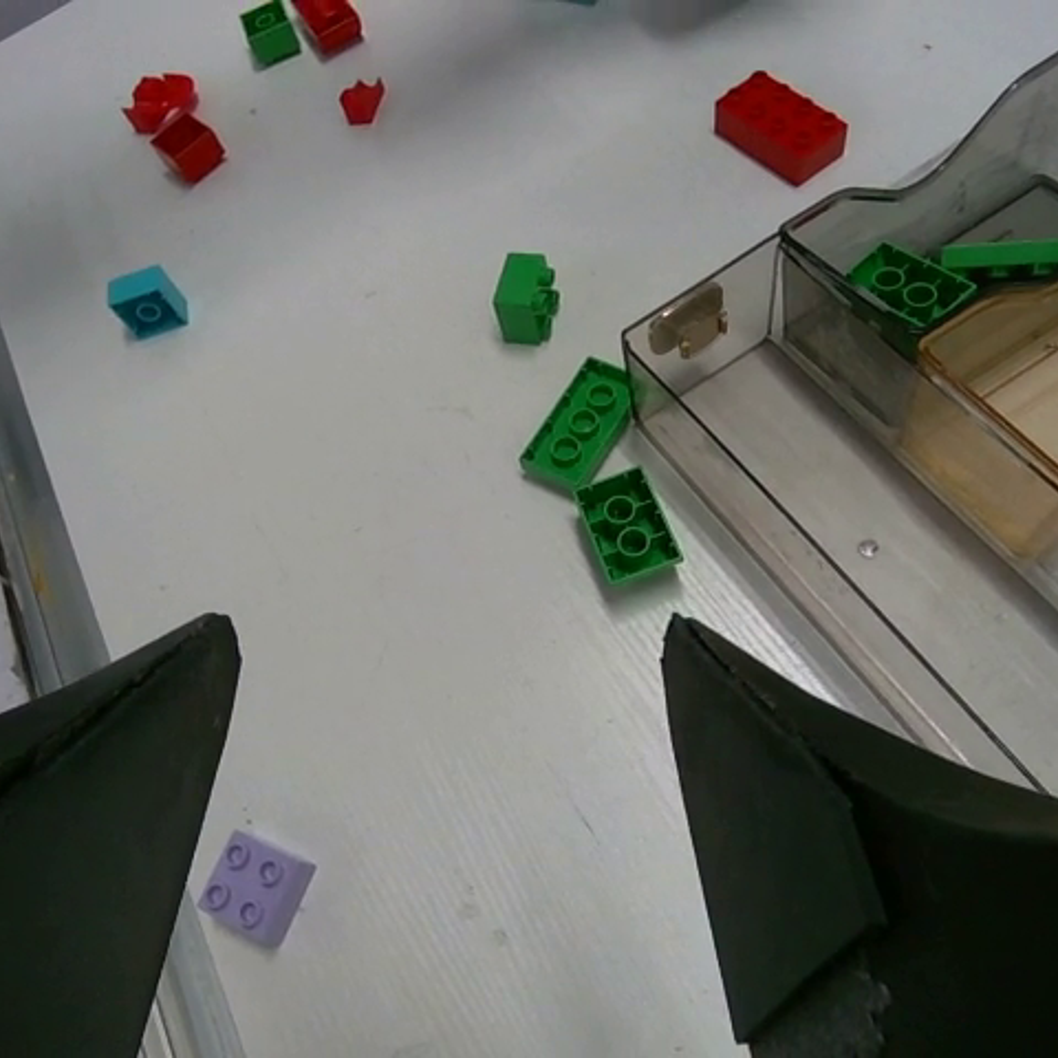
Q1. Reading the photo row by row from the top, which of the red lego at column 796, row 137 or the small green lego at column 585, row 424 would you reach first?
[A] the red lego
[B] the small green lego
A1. [A] the red lego

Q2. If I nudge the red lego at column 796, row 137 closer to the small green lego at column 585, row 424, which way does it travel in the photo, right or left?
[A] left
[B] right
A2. [A] left

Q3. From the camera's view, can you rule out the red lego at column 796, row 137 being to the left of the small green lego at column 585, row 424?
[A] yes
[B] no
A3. [A] yes

